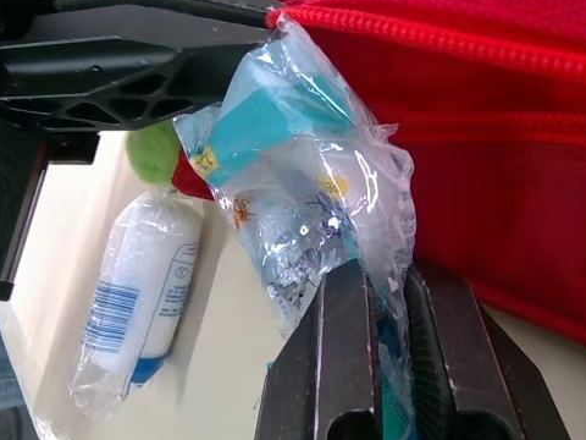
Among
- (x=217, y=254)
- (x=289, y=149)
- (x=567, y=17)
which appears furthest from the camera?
(x=217, y=254)

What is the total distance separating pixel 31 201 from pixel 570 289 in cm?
13.2

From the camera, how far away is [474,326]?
0.067 meters

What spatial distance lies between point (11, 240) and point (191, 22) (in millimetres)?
77

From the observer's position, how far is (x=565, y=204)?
7.5cm

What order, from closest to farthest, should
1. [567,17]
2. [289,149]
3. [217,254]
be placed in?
[567,17]
[289,149]
[217,254]

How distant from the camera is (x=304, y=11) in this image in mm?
93

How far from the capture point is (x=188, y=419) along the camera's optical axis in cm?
16.8

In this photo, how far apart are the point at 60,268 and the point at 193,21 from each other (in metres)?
0.236

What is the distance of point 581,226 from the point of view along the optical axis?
7.3 cm

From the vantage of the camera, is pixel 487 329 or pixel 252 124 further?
pixel 252 124

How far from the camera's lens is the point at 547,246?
0.077 metres

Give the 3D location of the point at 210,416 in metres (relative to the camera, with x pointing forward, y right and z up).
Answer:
(0.159, -0.028, -0.066)

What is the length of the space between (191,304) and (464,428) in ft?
0.446

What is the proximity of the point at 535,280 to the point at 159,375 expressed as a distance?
0.499ft

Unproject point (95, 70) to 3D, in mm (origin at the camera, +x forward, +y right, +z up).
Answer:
(101, -40, 30)

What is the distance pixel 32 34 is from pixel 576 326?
4.68 inches

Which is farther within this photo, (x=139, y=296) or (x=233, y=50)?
(x=139, y=296)

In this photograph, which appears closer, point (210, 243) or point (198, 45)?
point (198, 45)

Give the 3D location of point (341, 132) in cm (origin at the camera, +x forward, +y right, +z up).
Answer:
(8.5, 0.9, 1.5)

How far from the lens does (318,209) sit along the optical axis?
0.096m

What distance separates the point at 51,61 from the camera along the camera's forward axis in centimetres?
10.4

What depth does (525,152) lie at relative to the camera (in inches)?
3.10
